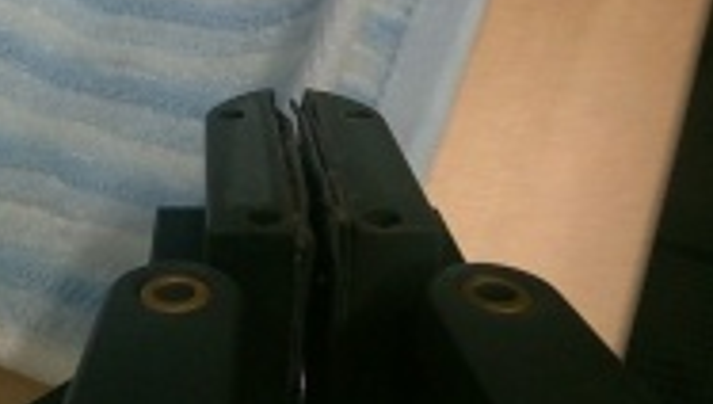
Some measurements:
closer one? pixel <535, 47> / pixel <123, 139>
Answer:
Pixel <123, 139>.
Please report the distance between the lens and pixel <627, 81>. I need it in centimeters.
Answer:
18.7 cm.
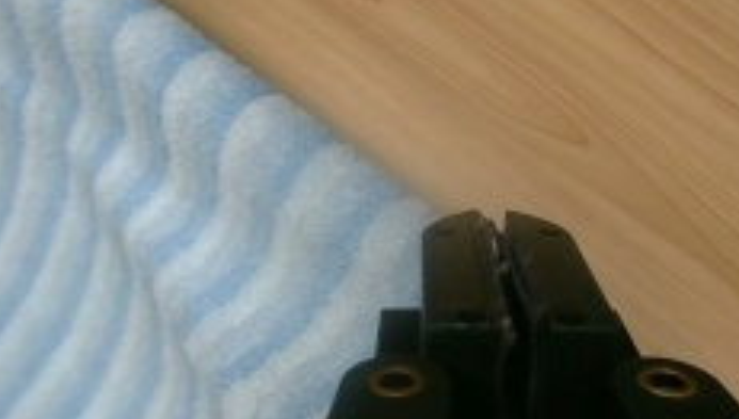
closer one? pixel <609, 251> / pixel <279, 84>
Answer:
Pixel <609, 251>.
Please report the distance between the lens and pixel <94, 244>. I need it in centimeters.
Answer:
22.8 cm.
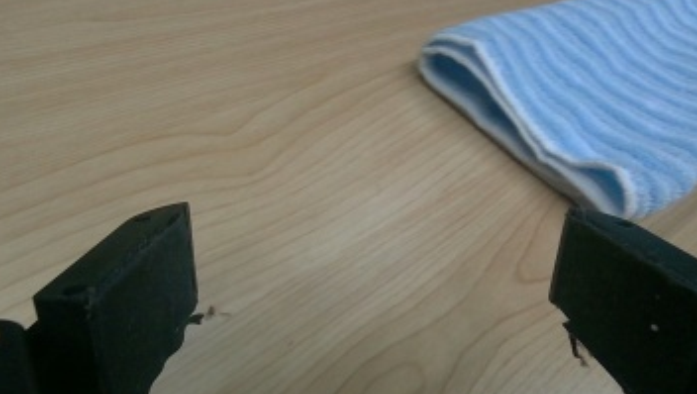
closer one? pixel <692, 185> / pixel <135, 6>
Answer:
Pixel <692, 185>.
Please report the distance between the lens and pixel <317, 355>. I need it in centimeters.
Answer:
12.7 cm.
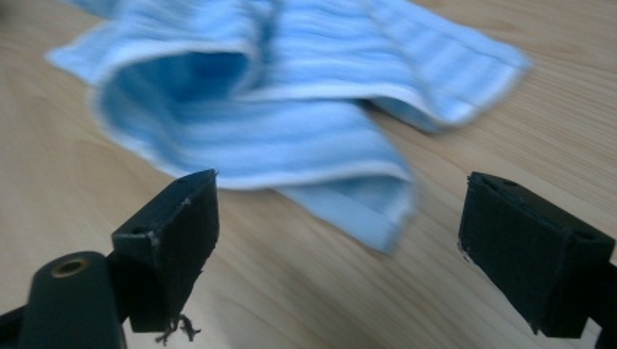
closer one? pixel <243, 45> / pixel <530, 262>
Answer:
Pixel <530, 262>.
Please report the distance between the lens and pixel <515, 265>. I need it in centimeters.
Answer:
7.4 cm.
